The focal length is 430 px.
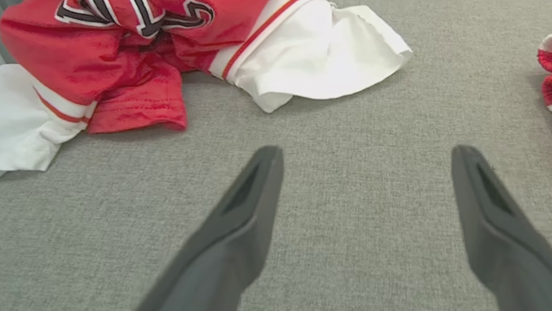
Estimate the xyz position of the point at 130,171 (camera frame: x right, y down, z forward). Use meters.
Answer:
(-0.080, 0.008, 0.255)

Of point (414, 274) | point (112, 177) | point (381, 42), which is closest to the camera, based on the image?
point (414, 274)

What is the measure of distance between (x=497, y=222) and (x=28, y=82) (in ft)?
1.014

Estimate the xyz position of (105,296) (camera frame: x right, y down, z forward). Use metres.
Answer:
(-0.075, 0.063, 0.207)

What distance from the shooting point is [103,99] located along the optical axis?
26.9 cm

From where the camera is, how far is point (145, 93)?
26.5 cm

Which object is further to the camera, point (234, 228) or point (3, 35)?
point (3, 35)

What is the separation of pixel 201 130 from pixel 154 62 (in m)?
0.055

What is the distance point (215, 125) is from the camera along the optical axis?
10.68 inches

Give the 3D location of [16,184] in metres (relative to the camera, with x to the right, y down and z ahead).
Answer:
(-0.143, 0.015, 0.261)

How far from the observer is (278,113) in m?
0.273

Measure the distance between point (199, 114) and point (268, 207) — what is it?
0.197 meters

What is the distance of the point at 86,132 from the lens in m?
0.282

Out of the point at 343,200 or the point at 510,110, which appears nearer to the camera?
the point at 343,200

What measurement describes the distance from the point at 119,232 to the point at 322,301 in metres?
0.107

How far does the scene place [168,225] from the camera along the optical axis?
0.742 ft

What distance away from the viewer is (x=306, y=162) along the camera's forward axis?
243mm

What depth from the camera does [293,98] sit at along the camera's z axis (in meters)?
0.280

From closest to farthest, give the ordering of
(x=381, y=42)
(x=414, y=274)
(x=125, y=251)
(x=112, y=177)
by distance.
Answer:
(x=414, y=274) < (x=125, y=251) < (x=112, y=177) < (x=381, y=42)

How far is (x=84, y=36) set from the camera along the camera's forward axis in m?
0.259

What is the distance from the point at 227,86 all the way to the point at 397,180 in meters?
0.136

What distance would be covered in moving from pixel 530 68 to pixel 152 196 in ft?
0.884

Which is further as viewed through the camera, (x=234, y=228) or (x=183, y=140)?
(x=183, y=140)
